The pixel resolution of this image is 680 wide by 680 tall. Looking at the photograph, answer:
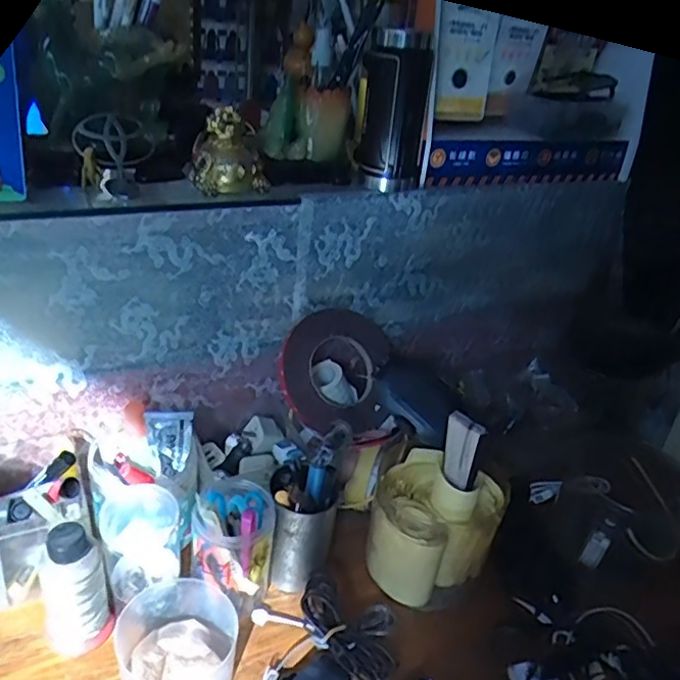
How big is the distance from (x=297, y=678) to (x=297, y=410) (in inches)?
9.64

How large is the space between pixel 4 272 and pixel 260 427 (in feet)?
0.952

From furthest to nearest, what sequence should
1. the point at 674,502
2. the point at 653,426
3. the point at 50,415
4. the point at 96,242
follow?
the point at 653,426 > the point at 674,502 > the point at 50,415 > the point at 96,242

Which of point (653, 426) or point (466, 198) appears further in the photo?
point (653, 426)

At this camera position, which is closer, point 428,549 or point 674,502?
point 428,549

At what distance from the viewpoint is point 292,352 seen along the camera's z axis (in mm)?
653

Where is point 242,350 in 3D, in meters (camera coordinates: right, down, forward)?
(-0.105, 0.012, 0.669)

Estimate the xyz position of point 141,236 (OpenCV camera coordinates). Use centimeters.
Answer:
(-18.0, -9.4, 56.6)

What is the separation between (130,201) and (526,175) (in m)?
0.460

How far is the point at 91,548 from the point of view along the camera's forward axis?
20.15 inches

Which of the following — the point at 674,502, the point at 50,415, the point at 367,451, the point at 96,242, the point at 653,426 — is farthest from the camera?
the point at 653,426

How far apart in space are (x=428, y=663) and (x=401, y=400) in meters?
0.237

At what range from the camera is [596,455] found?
0.732 m

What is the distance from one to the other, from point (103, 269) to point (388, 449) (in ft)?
1.117

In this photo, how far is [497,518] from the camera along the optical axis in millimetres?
591

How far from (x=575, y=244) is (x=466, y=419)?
0.423 meters

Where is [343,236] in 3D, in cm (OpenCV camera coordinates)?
(0.4, -11.1, 66.5)

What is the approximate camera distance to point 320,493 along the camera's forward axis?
0.578 m

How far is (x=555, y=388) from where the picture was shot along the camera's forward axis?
2.713 feet

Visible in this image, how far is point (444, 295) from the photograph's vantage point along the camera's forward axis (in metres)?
0.762

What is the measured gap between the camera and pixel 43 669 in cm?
52.9

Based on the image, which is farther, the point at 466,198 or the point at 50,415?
the point at 466,198

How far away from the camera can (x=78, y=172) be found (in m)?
0.571
